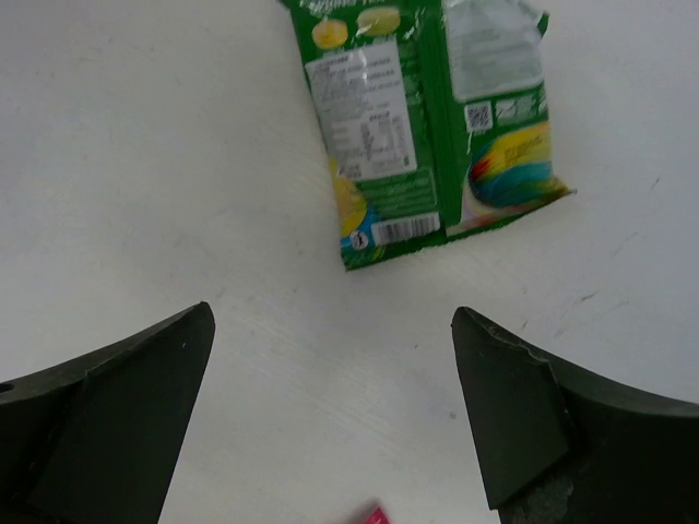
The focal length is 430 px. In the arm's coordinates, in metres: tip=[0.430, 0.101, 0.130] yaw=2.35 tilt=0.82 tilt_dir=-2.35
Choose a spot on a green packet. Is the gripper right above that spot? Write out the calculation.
Green packet: pixel (428, 92)
Where the gripper would land: (340, 282)
Offset right in the image ≈ 0.041 m
Offset up in the image ≈ 0.096 m
Image right, in the arm's axes = (cos(yaw), sin(yaw)) = (cos(2.35), sin(2.35)) = (-0.703, 0.711)
Image up, in the arm's axes = (-sin(yaw), cos(yaw)) = (-0.711, -0.703)
Move = offset right × image right + offset up × image up = 0.041 × (-0.703, 0.711) + 0.096 × (-0.711, -0.703) = (-0.097, -0.038) m
Target = tip + move = (0.430, 0.101) + (-0.097, -0.038) = (0.333, 0.063) m
Distance to move = √((-0.097)² + (-0.038)²) = 0.104 m
Lined up (within 0.02 m)? 0.104 ≥ 0.02, so no
